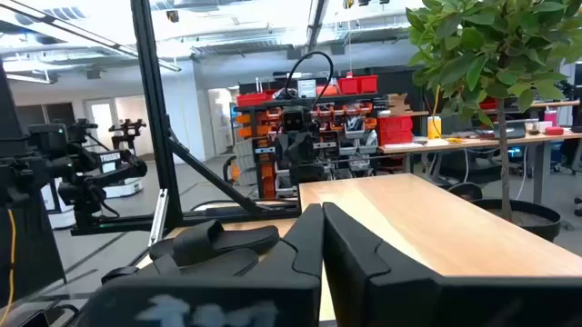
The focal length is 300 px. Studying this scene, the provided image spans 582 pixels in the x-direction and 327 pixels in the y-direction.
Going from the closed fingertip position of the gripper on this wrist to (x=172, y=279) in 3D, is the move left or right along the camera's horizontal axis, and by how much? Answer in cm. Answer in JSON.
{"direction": "left", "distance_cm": 2.5}

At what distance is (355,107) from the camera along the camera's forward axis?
83.67 inches

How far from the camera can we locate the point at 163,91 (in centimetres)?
72.0

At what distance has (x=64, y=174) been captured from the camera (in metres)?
0.69

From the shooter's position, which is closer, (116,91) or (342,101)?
(342,101)

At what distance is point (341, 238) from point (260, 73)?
14.833 ft

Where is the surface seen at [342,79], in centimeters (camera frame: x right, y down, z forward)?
(36.8, -62.8, 216.4)

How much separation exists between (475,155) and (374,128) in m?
0.94

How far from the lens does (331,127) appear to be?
2.19m

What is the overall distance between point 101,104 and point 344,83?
12.556 ft

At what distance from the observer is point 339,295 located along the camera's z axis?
80 mm

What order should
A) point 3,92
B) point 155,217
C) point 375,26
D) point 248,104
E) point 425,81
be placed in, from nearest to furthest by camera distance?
point 425,81
point 155,217
point 3,92
point 248,104
point 375,26

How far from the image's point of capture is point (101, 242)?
107.21 inches

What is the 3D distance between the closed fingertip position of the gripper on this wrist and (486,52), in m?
0.35

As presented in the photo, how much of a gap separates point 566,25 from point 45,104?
554.8 centimetres

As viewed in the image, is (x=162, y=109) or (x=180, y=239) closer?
(x=180, y=239)

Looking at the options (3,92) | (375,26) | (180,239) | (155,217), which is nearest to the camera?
(180,239)

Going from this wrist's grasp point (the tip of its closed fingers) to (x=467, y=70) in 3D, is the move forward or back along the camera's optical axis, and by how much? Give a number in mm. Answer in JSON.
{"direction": "forward", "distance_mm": 236}

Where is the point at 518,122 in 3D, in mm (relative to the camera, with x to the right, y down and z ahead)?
(1607, -302, 2068)

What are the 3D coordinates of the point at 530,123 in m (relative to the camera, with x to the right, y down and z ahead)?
(1.776, -0.304, 2.171)

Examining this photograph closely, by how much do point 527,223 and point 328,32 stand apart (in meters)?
4.12

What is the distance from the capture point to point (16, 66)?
392.6cm

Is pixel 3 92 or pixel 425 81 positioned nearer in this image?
pixel 425 81

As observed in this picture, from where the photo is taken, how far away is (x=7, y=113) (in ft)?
5.75

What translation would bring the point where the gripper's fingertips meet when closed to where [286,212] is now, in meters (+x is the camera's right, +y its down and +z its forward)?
(-0.025, 0.102, 0.642)

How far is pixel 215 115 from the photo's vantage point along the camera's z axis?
445.1 cm

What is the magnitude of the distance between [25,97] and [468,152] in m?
5.61
